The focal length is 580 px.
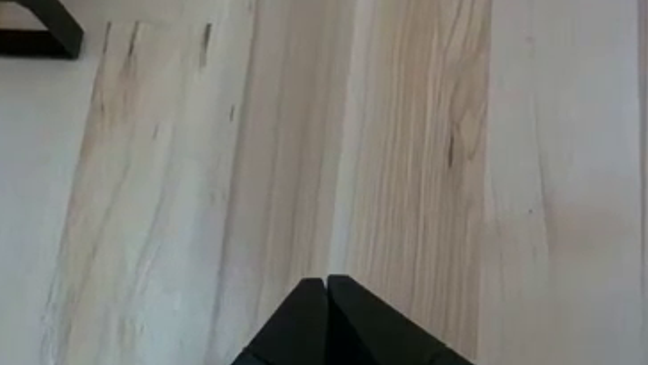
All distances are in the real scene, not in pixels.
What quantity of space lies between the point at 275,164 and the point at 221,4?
2.51 inches

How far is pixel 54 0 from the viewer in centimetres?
18.1

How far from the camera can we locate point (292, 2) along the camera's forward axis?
203mm

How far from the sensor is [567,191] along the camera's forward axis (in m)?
0.180

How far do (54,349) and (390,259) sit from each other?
109mm

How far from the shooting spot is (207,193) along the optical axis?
185mm

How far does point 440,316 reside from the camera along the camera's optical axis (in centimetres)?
17.1

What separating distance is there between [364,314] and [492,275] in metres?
0.097

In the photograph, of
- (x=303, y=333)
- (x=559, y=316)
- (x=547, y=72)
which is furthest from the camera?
(x=547, y=72)

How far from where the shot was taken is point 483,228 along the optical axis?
0.178m

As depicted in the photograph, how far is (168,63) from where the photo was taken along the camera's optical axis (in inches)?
7.83

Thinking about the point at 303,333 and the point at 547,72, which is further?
the point at 547,72

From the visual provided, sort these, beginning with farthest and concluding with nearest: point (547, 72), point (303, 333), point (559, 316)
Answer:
point (547, 72), point (559, 316), point (303, 333)

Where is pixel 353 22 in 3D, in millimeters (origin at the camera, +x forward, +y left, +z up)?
(200, -9, 54)

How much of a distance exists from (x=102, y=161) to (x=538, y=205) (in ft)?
0.460

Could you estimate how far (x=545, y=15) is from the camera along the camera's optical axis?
196 millimetres

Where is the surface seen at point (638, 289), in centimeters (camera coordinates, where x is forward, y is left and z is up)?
(17.1, -8.9, -3.1)

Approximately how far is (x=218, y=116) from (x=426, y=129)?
0.223 ft

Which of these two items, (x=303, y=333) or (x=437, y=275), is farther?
(x=437, y=275)

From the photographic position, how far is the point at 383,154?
0.609ft

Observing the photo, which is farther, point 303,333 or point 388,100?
point 388,100

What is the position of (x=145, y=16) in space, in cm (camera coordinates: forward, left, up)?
(20.5, 6.5, 6.0)
